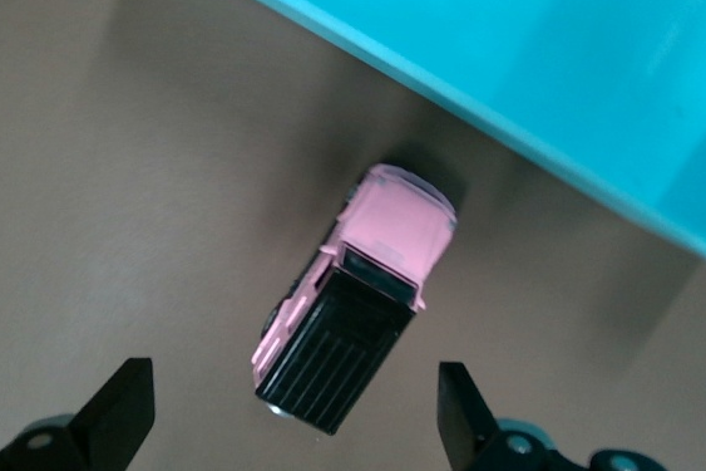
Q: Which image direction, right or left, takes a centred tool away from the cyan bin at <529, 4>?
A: Left.
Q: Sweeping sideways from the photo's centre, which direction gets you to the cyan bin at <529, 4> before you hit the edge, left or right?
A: Right.
